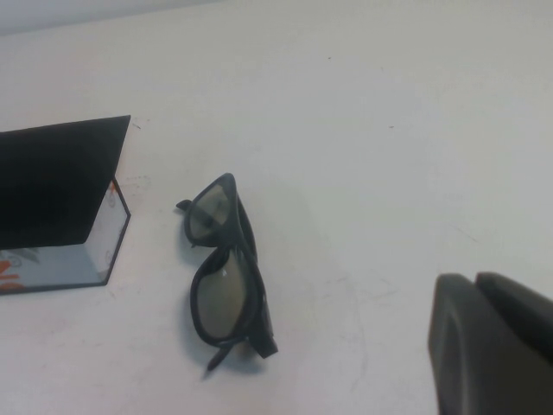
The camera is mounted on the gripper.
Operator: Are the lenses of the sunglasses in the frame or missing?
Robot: In the frame
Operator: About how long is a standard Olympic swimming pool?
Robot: A standard Olympic swimming pool is 50 metres long.
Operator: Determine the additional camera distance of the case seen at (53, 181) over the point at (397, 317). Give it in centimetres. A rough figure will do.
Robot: 7 cm
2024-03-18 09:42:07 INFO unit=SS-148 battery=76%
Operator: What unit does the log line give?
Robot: SS-148
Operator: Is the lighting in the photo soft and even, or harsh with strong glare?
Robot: Soft and even
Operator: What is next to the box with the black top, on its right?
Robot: A pair of dark sunglasses
